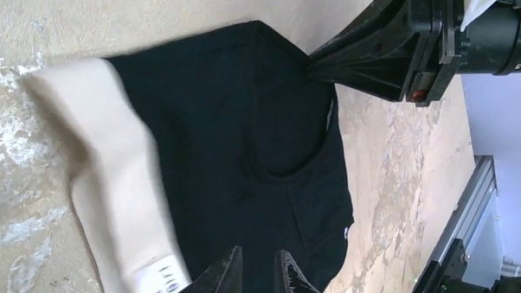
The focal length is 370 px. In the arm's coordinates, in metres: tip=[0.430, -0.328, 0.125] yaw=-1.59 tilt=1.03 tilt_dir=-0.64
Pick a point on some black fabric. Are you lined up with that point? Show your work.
Black fabric: pixel (240, 117)
Going straight down, the gripper lands at: (147, 226)
Error right in the image ≈ 0.074 m
Error up in the image ≈ 0.070 m
Image right, in the arm's axes = (cos(yaw), sin(yaw)) = (cos(-1.59), sin(-1.59)) = (-0.019, -1.000)
Image up, in the arm's axes = (-sin(yaw), cos(yaw)) = (1.000, -0.019)
Move = error right × image right + error up × image up = 0.074 × (-0.019, -1.000) + 0.070 × (1.000, -0.019) = (0.069, -0.075) m
Target = tip + move = (0.430, -0.328) + (0.069, -0.075) = (0.499, -0.403) m
Distance to move = √(0.069² + (-0.075)²) = 0.102 m
Lined up (within 0.02 m)? 0.102 ≥ 0.02, so no
